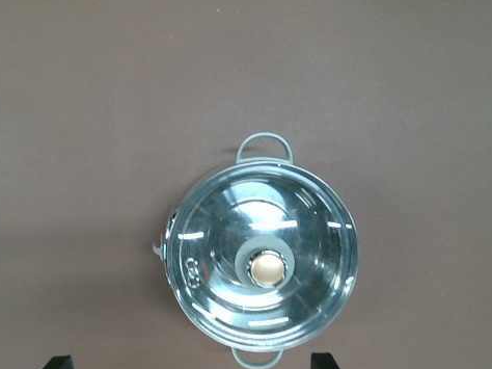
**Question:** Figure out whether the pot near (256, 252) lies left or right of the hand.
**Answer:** right

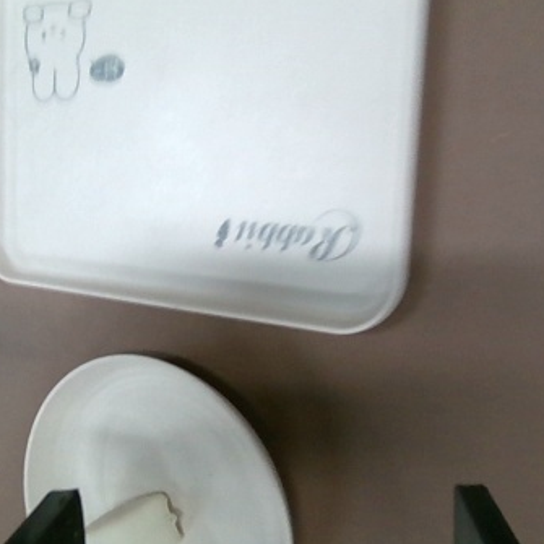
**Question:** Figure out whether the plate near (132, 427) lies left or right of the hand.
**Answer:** left

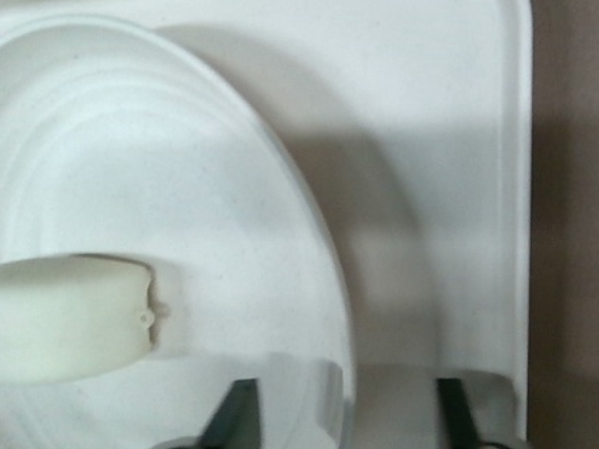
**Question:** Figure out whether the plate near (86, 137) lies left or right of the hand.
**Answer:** left

